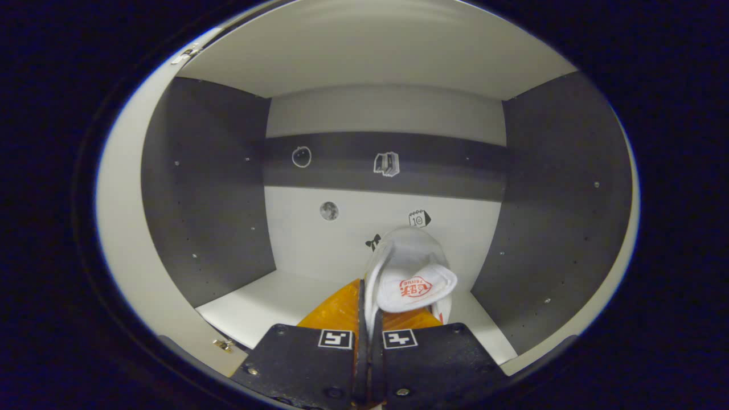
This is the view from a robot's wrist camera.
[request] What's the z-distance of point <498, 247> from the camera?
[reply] 27.1cm
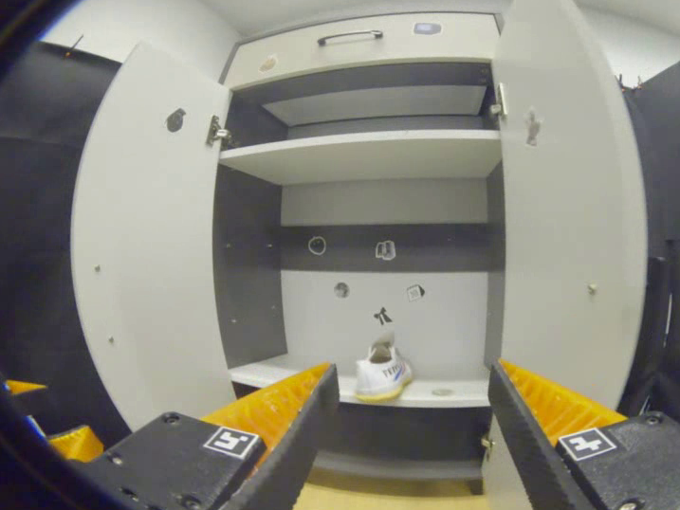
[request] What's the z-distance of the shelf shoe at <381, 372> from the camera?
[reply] 40.7cm
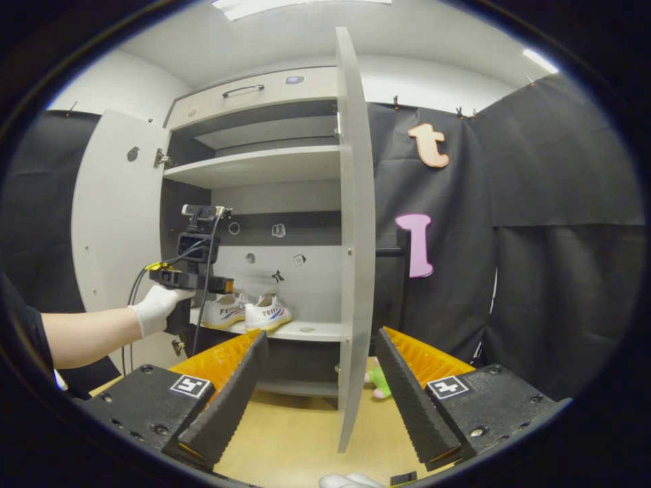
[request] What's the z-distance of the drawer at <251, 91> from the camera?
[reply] 38.9cm
